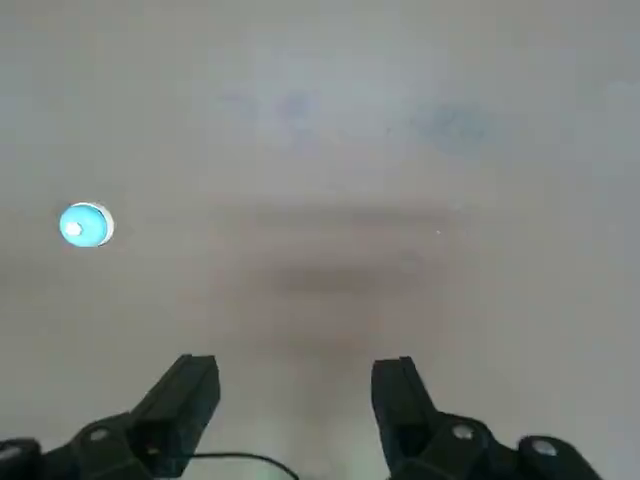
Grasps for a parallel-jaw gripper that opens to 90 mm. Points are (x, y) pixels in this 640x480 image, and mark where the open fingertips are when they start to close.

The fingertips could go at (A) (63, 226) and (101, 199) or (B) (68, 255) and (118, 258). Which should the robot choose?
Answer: A

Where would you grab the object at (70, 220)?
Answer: [[76, 196], [103, 251]]

